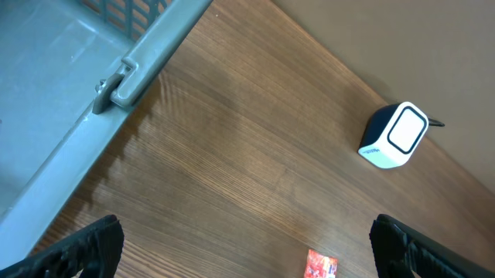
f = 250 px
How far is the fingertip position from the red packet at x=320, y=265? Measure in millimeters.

440 mm.

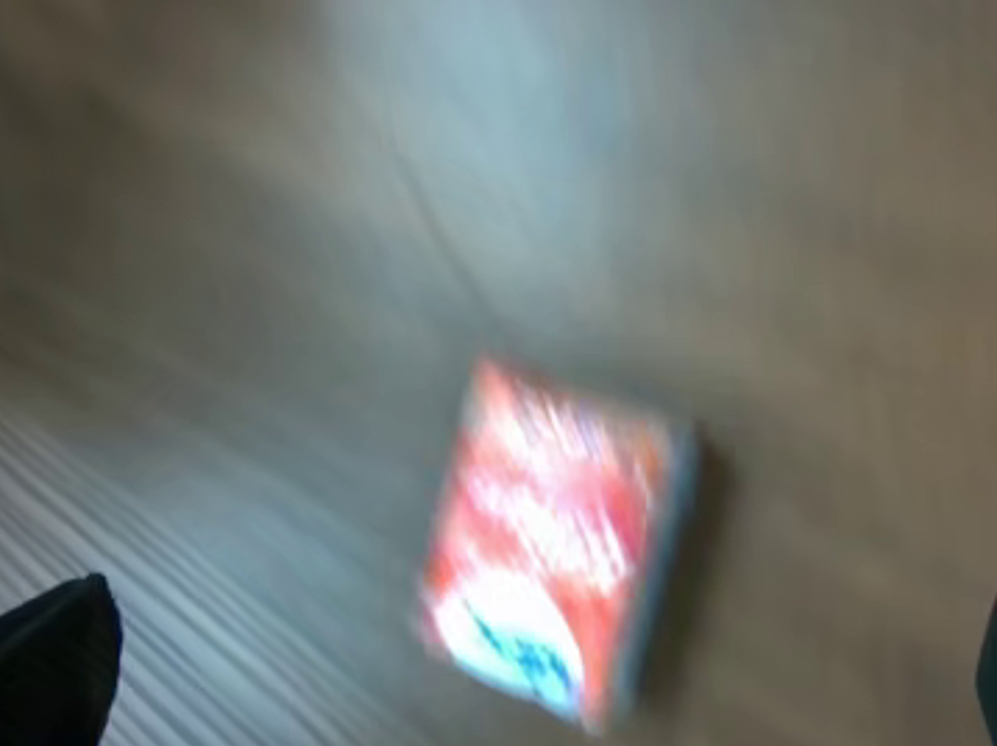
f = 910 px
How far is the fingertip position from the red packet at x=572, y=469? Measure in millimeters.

122 mm.

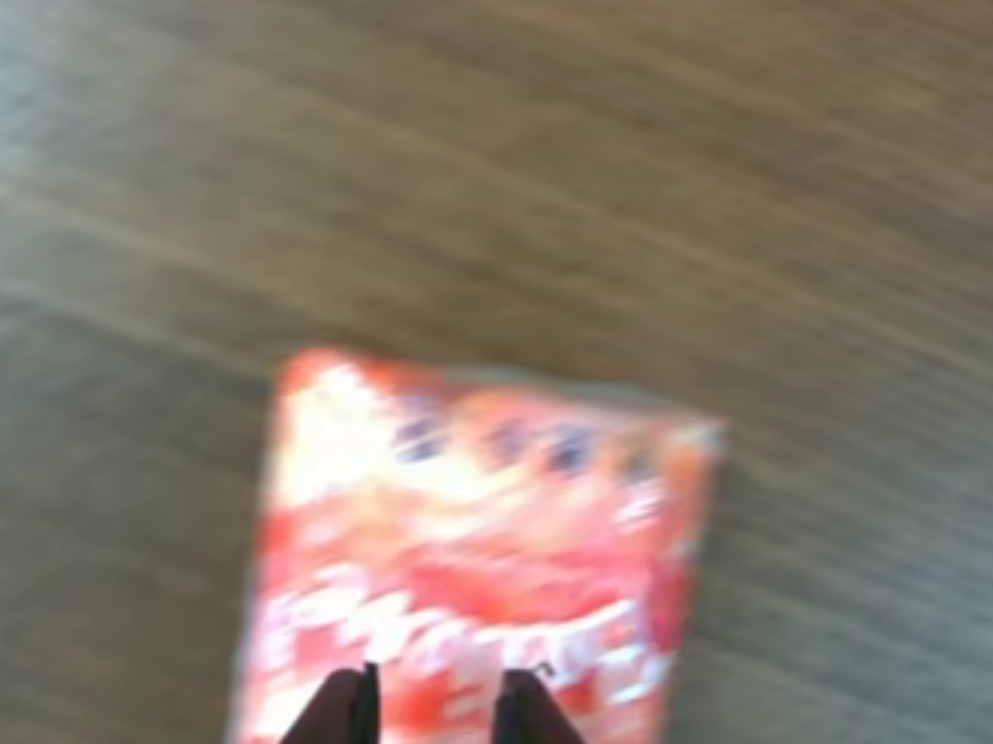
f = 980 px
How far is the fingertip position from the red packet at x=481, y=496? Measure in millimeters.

31 mm.

